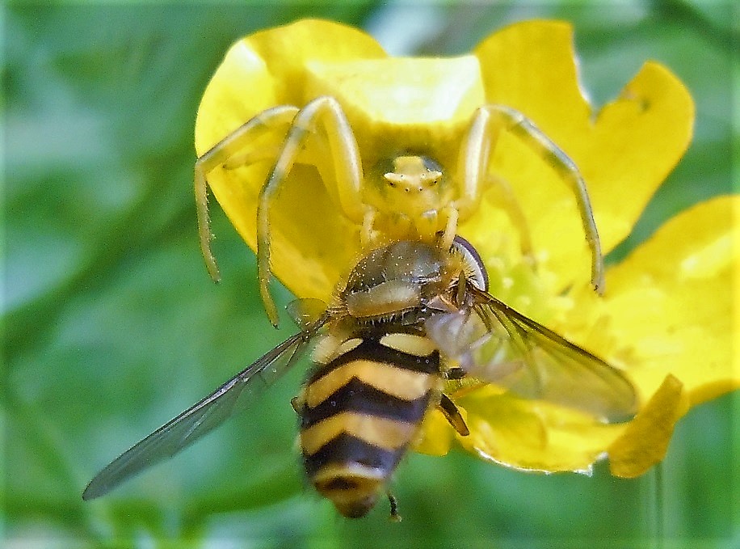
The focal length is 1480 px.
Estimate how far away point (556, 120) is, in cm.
5.6
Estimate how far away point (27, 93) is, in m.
0.064
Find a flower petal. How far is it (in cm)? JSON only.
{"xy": [586, 140], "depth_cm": 5.6}
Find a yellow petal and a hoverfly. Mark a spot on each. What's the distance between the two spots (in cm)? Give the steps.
Yellow petal: at (302, 192), depth ≈ 5.2 cm
Hoverfly: at (394, 369), depth ≈ 4.2 cm
Gap in the image plane ≈ 0.6 cm
Depth gap = 5.2 - 4.2 = 1.0 cm
Total distance = √(gap in the image plane² + depth gap²) = √(0.6² + 1.0²) = 1.2 cm
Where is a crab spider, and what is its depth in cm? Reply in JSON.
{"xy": [398, 183], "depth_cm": 4.9}
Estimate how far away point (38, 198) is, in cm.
6.4
